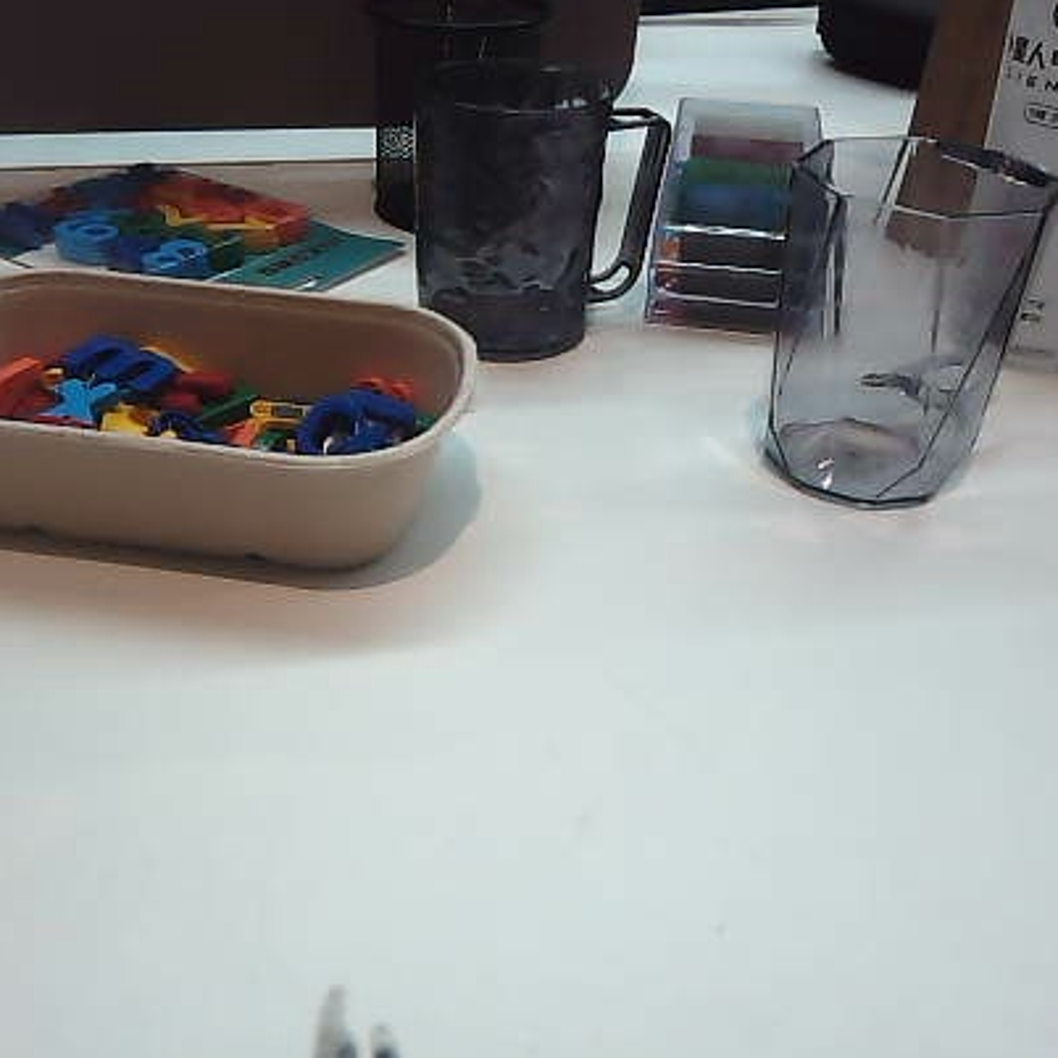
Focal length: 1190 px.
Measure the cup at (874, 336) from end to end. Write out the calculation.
Actual span: about 12.1 cm
Opposite edges: (823, 493), (939, 144)
Span in pixels = sqrt((939 - 823)^2 + (493 - 144)^2) = 368 px
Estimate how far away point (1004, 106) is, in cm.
45.5
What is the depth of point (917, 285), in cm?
35.7
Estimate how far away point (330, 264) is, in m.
0.560
